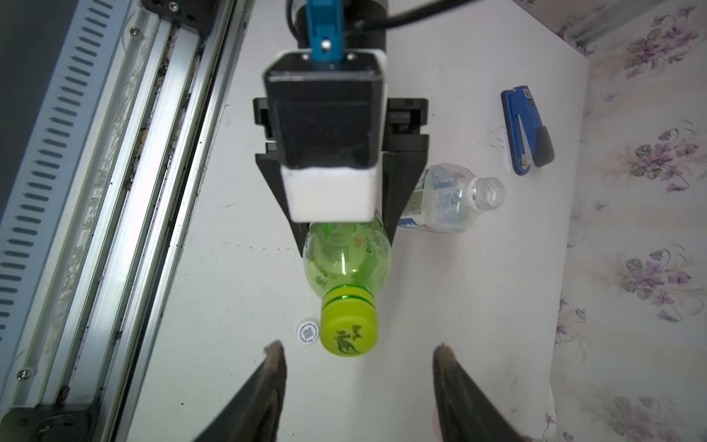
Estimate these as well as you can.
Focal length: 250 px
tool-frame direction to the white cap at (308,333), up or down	Down.
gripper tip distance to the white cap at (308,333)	28 centimetres.
